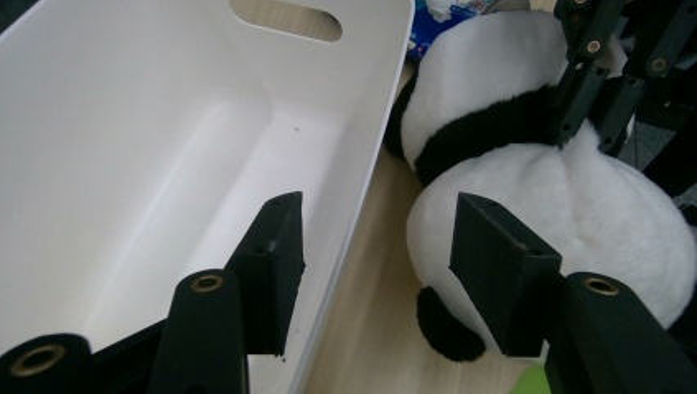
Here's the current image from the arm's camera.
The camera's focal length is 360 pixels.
Prompt: In terms of distance from the camera, by what margin does the spot at pixel (290, 142) exceed the spot at pixel (7, 279)? Reply in plain English.
Response: I'd say 11.9 cm.

Prompt: What's the spatial distance between the spot at pixel (99, 45) and the spot at pixel (626, 239)? Reply in plain English.
Response: Straight line: 29.5 cm.

Prompt: Which object lies further away from the lens, the spot at pixel (172, 281) or the spot at pixel (99, 45)? Reply in plain English.
Response: The spot at pixel (172, 281) sits farther back.

Prompt: the depth at the spot at pixel (626, 239)? Reply in plain English.
Response: The camera is 14.3 cm from the spot at pixel (626, 239).

Prompt: Next, the distance between the spot at pixel (172, 281) and the spot at pixel (290, 142). Reply in plain English.
Response: roughly 14.9 cm

